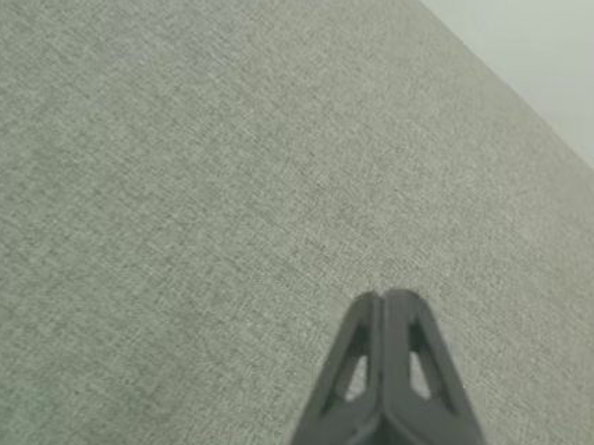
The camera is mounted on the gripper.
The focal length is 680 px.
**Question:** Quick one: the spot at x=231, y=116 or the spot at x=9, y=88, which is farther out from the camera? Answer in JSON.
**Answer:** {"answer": "spot at x=231, y=116"}

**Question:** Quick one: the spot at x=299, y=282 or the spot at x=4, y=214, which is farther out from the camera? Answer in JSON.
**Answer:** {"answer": "spot at x=299, y=282"}

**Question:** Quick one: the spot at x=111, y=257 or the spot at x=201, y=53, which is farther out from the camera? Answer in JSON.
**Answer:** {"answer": "spot at x=201, y=53"}

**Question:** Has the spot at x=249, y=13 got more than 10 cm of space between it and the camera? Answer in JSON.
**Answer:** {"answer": true}

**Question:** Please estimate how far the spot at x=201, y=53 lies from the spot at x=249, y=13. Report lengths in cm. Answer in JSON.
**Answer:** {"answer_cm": 4.4}

